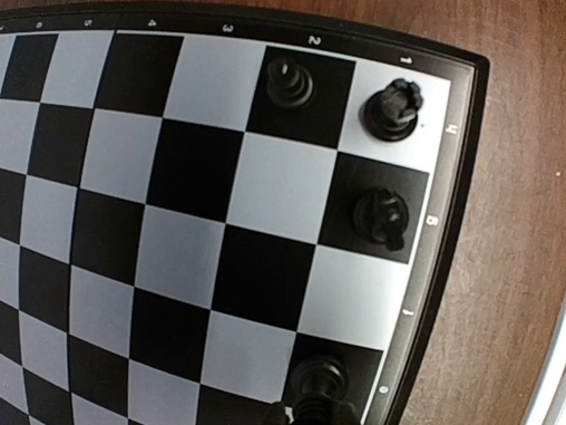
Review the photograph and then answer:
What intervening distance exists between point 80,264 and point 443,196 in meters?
0.138

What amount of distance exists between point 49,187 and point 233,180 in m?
0.082

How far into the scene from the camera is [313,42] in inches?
4.66

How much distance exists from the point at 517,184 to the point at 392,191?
2.25 inches

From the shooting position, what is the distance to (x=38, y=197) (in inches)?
5.41

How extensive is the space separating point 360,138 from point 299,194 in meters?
0.027

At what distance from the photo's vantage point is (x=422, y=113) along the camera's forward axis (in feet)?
0.376

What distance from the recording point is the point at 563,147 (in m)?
0.122

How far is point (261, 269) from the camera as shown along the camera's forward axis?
0.410 feet

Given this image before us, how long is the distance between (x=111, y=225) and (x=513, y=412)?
0.188m

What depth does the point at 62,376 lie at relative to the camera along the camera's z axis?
0.142m

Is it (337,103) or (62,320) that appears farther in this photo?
(62,320)

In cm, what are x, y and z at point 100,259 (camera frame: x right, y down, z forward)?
(-7.1, 1.8, 13.4)

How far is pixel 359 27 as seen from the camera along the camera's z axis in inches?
4.59

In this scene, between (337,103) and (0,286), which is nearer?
(337,103)

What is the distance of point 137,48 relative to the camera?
0.418 feet

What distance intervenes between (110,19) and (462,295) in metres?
0.178

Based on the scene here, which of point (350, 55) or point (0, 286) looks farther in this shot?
point (0, 286)

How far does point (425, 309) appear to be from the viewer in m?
0.118

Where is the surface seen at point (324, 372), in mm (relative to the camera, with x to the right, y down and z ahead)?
(13, 51, 113)

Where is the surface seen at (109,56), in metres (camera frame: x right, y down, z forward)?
(-0.069, -0.061, 0.129)
